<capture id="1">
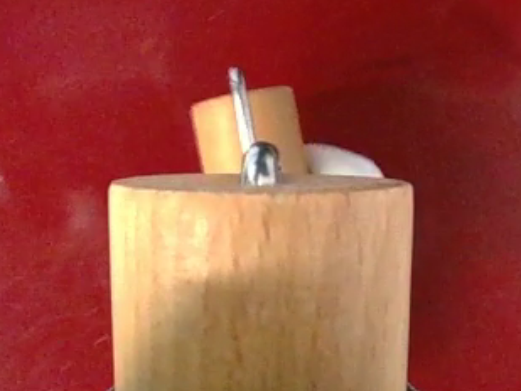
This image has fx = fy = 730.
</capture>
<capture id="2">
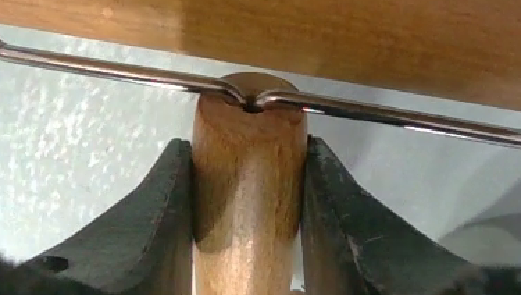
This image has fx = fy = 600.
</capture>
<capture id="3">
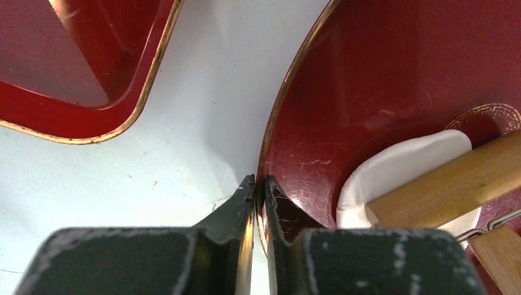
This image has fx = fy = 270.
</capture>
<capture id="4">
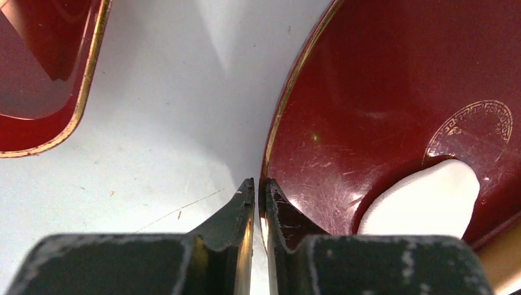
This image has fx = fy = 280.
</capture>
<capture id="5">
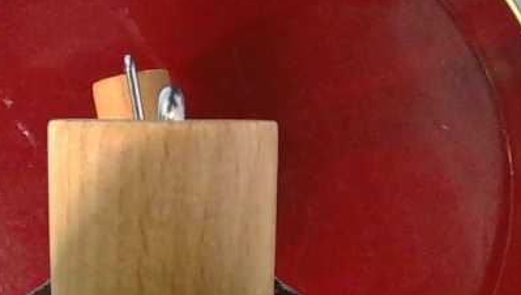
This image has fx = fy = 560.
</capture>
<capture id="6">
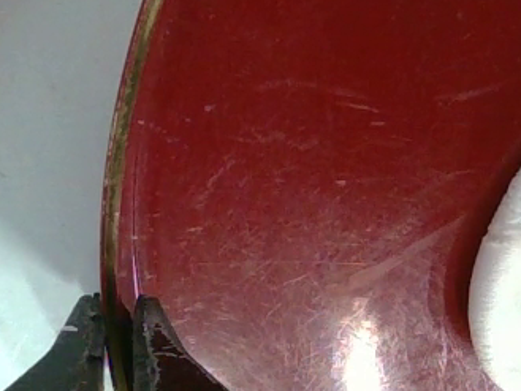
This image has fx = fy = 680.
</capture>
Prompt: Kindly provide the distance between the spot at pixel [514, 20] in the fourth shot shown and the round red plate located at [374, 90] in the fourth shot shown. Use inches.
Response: 3.4 inches

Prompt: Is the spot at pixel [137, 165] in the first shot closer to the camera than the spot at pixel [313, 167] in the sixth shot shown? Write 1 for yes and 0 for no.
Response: 0

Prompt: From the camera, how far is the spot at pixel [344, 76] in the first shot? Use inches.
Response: 9.9 inches

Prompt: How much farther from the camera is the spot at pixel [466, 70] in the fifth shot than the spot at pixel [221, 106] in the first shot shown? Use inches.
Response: 2.3 inches

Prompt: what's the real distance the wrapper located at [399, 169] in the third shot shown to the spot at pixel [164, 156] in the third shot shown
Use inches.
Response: 5.3 inches

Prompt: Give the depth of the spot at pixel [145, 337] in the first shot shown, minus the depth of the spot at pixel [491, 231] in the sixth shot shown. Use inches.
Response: -3.9 inches

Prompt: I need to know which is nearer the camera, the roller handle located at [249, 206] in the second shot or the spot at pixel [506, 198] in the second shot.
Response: the roller handle located at [249, 206] in the second shot

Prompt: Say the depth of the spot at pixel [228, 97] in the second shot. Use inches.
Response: 4.9 inches

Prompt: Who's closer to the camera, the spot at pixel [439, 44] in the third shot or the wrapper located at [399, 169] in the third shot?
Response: the spot at pixel [439, 44] in the third shot

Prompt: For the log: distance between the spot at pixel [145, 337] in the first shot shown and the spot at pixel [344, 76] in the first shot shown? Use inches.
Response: 7.4 inches

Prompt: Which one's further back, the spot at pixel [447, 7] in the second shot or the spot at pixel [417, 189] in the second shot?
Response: the spot at pixel [417, 189] in the second shot

